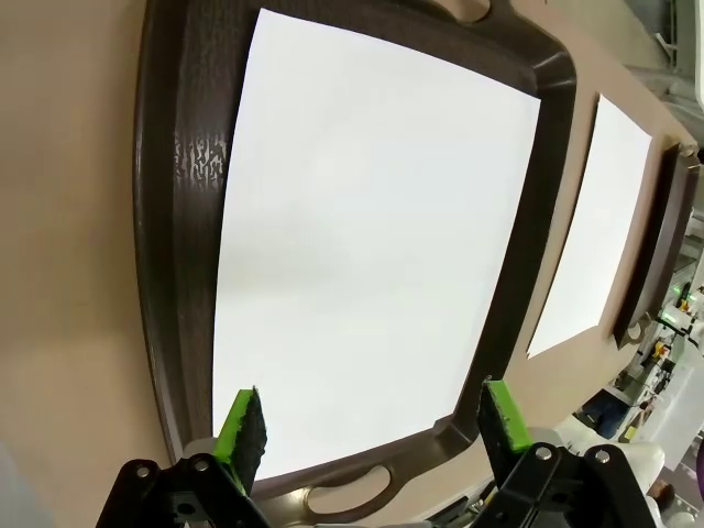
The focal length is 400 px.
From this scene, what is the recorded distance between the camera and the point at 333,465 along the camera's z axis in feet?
1.02

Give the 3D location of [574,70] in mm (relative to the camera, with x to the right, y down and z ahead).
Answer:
(164, -160, 238)

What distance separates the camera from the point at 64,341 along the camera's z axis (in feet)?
0.51

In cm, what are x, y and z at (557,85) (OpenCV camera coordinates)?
(15.2, -15.0, 25.0)

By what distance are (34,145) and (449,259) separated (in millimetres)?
259

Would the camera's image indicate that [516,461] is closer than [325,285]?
Yes

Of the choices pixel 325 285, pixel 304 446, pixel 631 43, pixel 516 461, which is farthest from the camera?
pixel 631 43

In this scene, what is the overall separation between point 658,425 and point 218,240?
2615mm

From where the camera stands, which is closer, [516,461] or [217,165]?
[516,461]

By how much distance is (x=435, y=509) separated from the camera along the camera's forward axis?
49.5cm

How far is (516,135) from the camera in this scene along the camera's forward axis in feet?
0.88

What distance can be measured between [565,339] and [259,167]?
0.47 metres

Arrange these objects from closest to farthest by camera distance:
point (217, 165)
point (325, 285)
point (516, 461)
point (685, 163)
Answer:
point (516, 461) < point (217, 165) < point (325, 285) < point (685, 163)

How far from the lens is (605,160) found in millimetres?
366

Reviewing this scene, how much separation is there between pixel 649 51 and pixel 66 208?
11.427 ft

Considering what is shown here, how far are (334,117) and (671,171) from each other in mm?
606

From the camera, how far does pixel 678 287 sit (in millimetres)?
1846

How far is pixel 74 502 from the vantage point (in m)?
0.18

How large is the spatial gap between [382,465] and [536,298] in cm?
23.0

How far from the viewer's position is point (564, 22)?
0.833 feet

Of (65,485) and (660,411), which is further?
(660,411)

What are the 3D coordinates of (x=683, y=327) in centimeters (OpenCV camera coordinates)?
(198.0, 27.1, 181.6)

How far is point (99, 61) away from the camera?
0.12 meters
